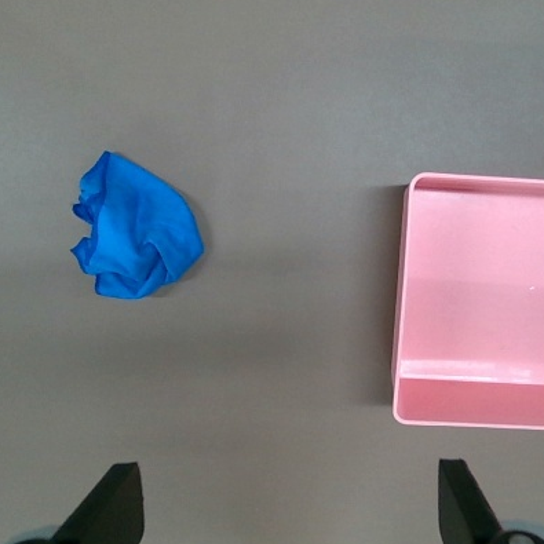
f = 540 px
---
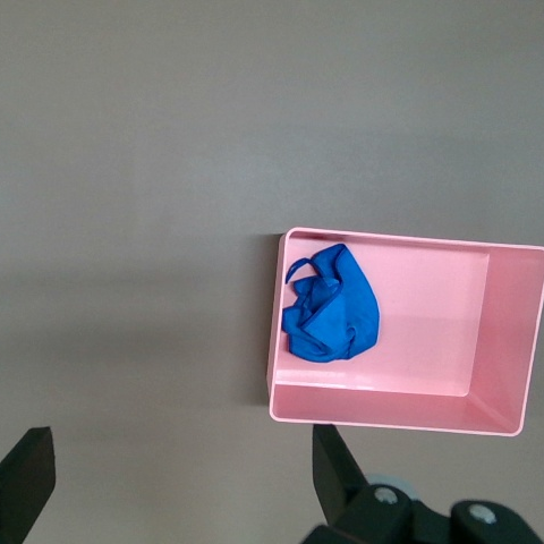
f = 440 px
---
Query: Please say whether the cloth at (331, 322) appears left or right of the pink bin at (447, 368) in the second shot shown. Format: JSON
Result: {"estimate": "left"}
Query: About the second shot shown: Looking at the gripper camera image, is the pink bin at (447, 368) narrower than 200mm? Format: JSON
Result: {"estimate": false}
